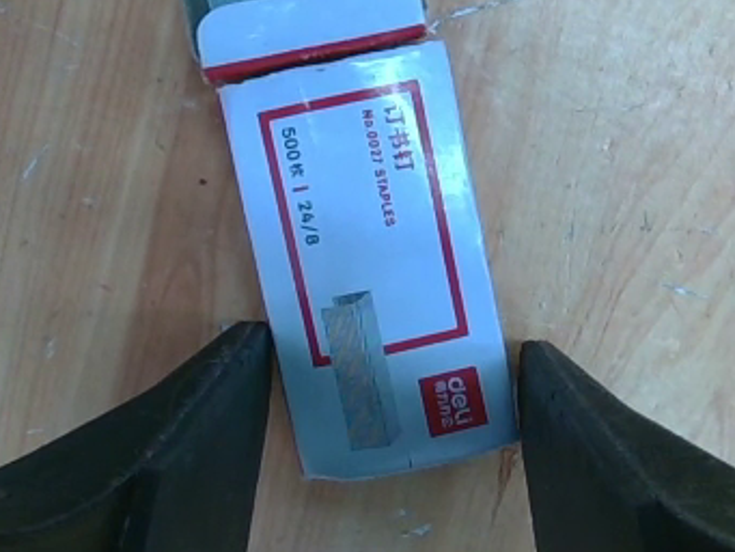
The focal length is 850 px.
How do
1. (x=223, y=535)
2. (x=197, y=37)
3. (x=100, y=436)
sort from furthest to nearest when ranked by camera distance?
(x=197, y=37) → (x=223, y=535) → (x=100, y=436)

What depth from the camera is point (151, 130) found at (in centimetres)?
15.1

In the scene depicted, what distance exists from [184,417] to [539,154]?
0.080 meters

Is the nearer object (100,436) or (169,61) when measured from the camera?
(100,436)

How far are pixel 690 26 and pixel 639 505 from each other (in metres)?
0.100

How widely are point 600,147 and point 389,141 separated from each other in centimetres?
4.0

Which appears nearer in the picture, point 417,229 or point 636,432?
point 636,432

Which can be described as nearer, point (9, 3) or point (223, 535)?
point (223, 535)

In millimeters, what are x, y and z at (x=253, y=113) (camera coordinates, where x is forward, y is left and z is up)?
(136, 18, 26)

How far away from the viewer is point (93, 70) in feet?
0.493

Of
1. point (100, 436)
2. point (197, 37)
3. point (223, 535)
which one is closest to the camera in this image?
point (100, 436)

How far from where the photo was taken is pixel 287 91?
0.134 m

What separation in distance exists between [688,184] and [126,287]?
10.3 cm

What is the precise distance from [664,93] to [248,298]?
8.3 centimetres

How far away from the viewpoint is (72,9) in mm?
149

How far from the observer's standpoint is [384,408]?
0.141m

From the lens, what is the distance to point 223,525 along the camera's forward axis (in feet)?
0.383

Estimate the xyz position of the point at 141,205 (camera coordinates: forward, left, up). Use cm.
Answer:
(15.3, 4.1, 1.3)

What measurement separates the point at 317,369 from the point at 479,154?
0.047 meters

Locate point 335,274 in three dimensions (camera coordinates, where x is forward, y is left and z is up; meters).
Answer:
(0.137, 0.005, 0.000)

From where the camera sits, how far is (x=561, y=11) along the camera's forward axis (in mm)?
146

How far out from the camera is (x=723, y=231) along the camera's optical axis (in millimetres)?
149

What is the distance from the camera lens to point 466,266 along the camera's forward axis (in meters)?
0.137
